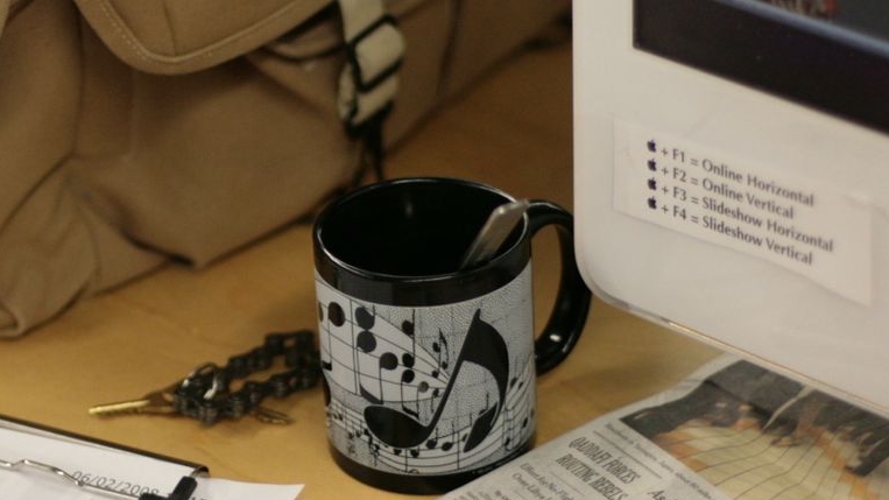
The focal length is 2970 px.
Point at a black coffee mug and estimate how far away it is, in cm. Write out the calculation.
Location: (434, 330)
Endpoints: (429, 491), (438, 176)
Apparent size = sqrt((438 - 429)^2 + (491 - 176)^2) = 315 px
Real size: about 10.5 cm
Depth = focal length * real size / apparent size = 2970 * 10.5 / 315 = 99.0 cm
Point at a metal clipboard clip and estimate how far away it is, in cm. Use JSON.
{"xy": [23, 463], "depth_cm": 101.5}
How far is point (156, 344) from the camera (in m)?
1.104
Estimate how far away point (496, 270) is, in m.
0.958
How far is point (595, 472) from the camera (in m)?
0.990
